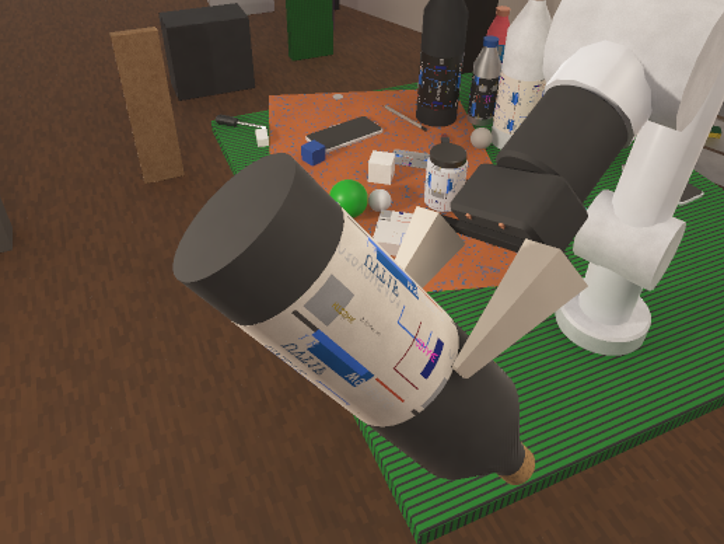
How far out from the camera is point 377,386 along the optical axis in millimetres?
373

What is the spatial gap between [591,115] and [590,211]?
1.341 ft

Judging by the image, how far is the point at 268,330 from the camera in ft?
1.122

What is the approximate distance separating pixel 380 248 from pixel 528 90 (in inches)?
36.13

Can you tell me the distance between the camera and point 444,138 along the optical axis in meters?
1.292

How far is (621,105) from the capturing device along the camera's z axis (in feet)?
1.386

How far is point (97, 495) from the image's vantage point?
168.8 cm

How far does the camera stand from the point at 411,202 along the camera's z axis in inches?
44.87

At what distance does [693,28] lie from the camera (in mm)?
405

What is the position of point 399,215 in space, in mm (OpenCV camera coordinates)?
(64, -95, 1070)

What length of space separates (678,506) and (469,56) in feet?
6.167

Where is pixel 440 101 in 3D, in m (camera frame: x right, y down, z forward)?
(0.162, -0.350, 1.298)

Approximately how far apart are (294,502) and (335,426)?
238 mm

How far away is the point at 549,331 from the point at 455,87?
0.595 meters

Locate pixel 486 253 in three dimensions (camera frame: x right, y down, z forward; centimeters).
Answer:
(20.3, -3.1, 104.2)

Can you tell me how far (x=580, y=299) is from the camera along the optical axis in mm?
903

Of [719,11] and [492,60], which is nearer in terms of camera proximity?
[719,11]

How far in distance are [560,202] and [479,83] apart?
37.33 inches

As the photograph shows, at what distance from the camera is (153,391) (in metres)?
1.920
